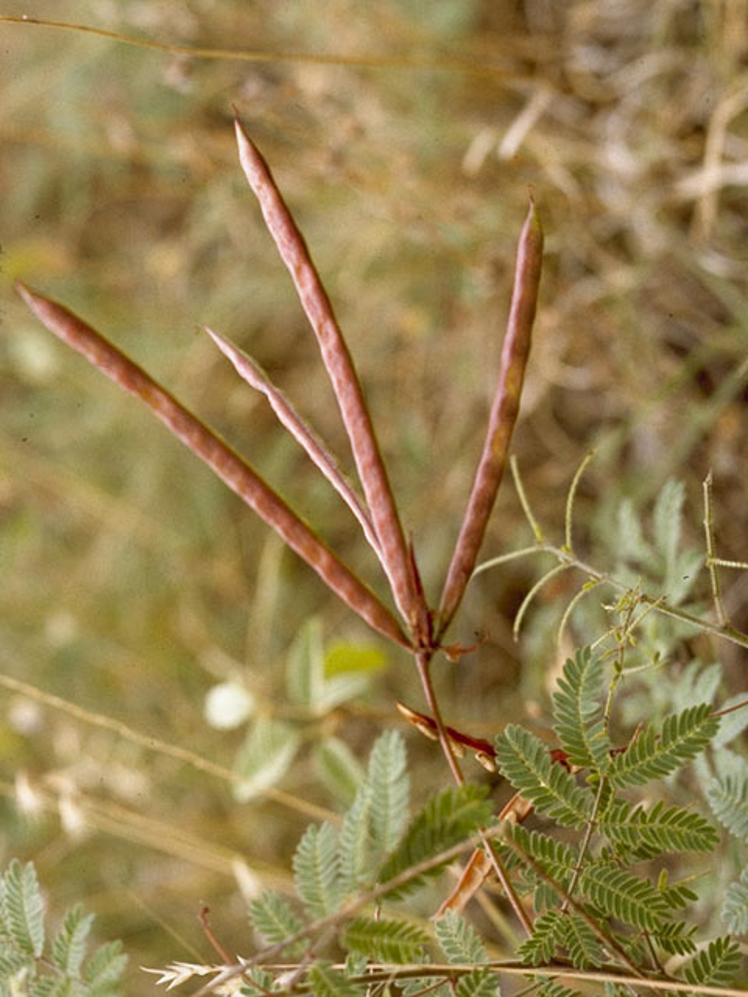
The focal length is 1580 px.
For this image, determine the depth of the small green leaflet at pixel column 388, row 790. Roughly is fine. 0.20 meters
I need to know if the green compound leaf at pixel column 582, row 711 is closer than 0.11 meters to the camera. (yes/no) no
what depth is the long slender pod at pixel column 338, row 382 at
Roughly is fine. 0.19 meters
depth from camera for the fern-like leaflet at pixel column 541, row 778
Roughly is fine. 0.19 meters
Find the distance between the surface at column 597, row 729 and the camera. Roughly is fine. 0.19 meters
